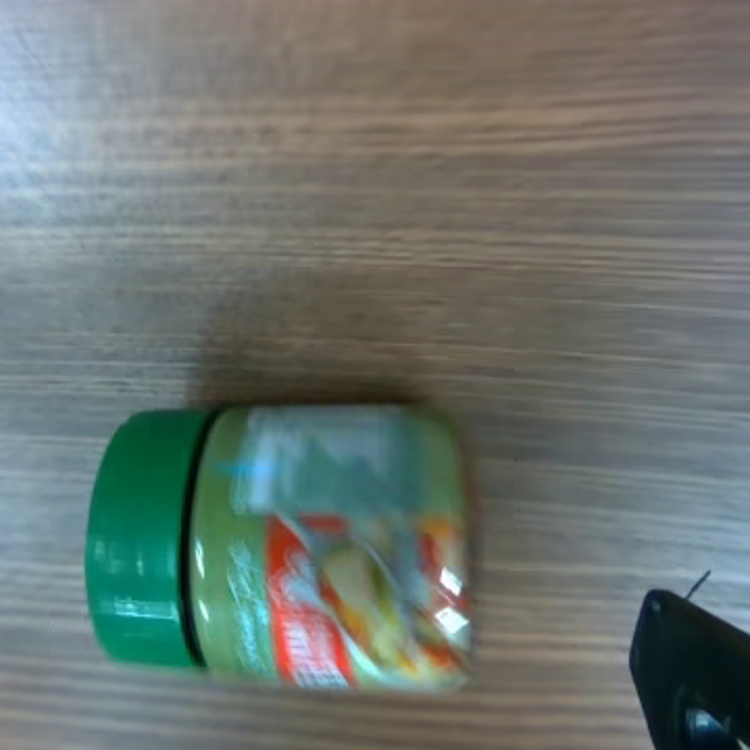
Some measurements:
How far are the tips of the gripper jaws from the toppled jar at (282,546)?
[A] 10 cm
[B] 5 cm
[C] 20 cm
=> B
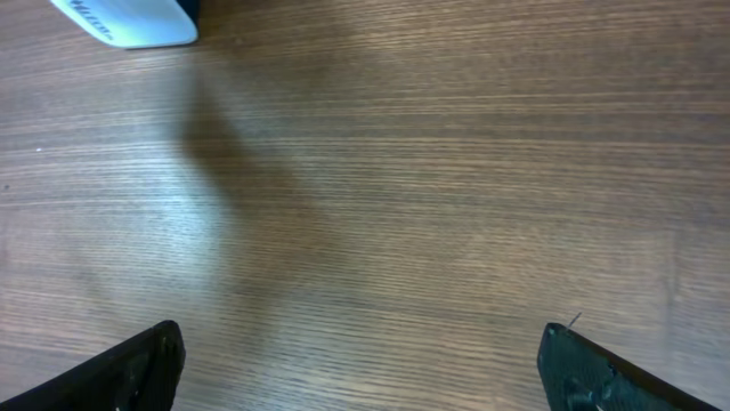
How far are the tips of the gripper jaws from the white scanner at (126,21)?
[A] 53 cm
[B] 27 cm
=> B
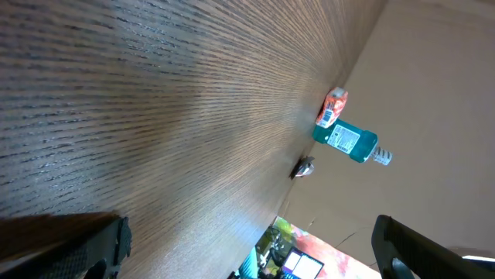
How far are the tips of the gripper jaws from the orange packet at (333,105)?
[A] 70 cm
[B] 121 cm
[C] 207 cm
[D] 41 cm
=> D
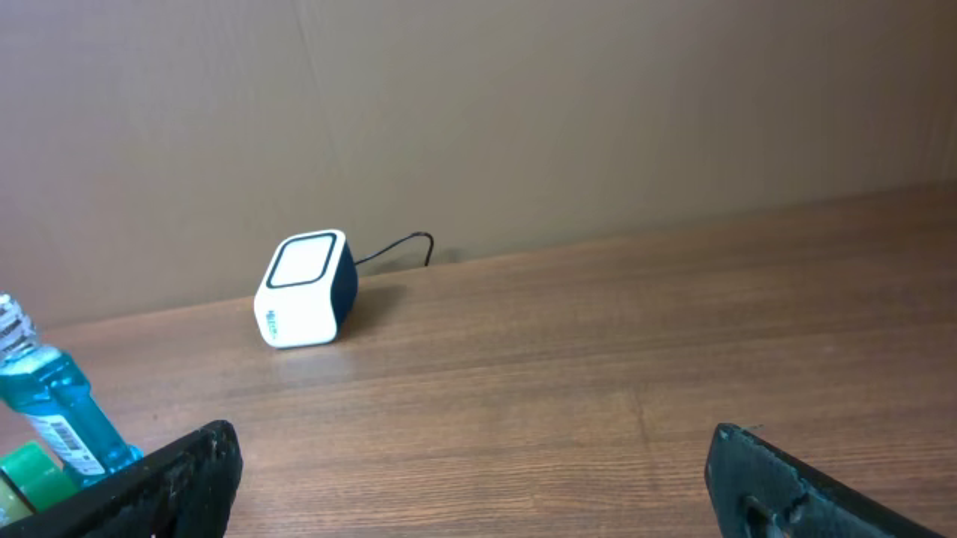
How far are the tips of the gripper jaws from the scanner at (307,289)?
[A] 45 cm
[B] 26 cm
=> A
